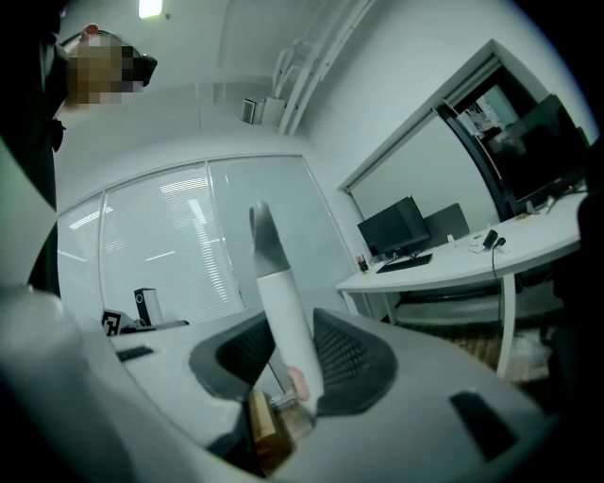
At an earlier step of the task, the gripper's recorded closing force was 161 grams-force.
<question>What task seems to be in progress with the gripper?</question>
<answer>Gripping a white, cylindrical object</answer>
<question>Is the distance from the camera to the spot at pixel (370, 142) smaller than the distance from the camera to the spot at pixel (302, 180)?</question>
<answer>Yes.</answer>
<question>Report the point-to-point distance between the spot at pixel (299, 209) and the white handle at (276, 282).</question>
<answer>Close to 141 centimeters.</answer>
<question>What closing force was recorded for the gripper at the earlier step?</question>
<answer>161 grams-force</answer>
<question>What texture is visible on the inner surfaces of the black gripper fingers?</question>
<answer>The inner surfaces show a ridged, grid-like texture.</answer>
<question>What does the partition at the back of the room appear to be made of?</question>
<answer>The partition appears to be made of glass panels set in a frame.</answer>
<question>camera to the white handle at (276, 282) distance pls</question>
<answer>8 centimeters, roughly.</answer>
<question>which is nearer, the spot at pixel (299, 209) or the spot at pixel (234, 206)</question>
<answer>It's the spot at pixel (234, 206).</answer>
